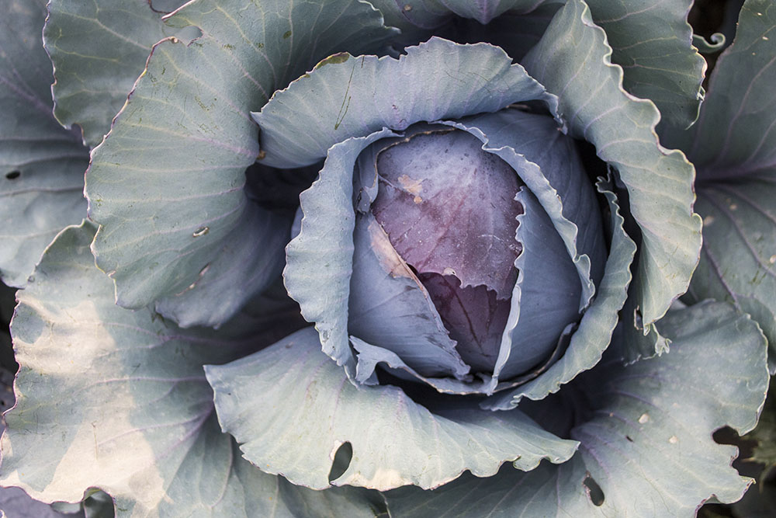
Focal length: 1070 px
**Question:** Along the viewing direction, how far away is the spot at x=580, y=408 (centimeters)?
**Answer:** 67.7 centimeters

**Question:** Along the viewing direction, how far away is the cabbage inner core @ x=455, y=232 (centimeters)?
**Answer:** 56.4 centimeters

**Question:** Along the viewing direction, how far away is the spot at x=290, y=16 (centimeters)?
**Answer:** 56.0 centimeters

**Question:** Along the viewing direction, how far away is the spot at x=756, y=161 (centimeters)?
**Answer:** 64.2 centimeters

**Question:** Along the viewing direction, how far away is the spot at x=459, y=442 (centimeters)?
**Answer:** 56.1 centimeters

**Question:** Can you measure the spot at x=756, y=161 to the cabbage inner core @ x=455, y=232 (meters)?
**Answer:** 0.205 meters

